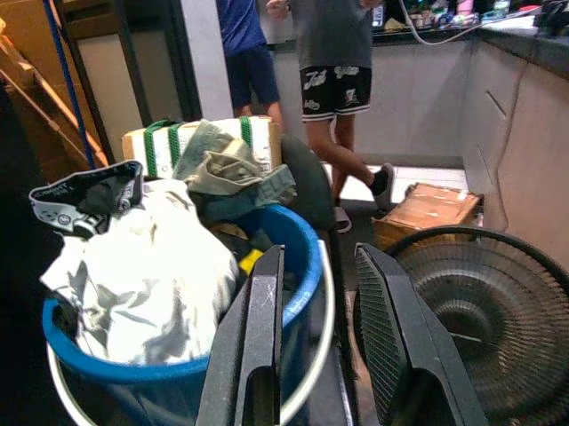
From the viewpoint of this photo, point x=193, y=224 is 41 cm away.
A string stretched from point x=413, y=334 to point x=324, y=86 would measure 131 cm.
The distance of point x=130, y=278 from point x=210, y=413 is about 30 cm.
